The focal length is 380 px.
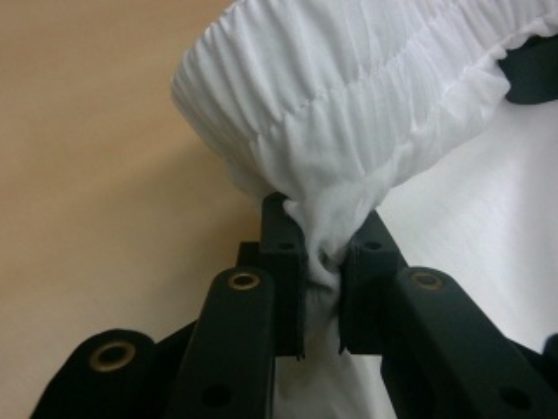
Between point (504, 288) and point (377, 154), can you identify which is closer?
point (377, 154)

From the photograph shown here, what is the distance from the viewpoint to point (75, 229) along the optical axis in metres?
0.159

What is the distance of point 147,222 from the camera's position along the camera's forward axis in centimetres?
16.3

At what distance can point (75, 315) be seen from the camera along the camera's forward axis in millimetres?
140

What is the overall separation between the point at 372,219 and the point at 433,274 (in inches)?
0.92

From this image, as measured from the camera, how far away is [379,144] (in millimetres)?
93

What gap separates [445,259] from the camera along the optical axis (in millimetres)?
160

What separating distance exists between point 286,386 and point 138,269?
7.9 centimetres

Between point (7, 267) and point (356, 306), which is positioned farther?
point (7, 267)

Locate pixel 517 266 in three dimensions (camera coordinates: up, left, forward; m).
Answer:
(-0.024, -0.102, 0.162)

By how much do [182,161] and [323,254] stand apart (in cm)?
11.4

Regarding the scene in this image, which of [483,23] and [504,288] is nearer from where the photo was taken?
[483,23]

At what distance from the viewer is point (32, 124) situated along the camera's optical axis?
0.612 ft

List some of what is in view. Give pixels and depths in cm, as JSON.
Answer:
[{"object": "gathered waistband", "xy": [361, 79], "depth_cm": 9.0}]

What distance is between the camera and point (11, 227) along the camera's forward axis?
15.6 centimetres

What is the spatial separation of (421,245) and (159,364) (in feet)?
0.430

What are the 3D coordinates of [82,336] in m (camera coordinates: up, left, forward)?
(-0.046, 0.071, 0.136)

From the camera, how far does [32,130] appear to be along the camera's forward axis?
18.5cm
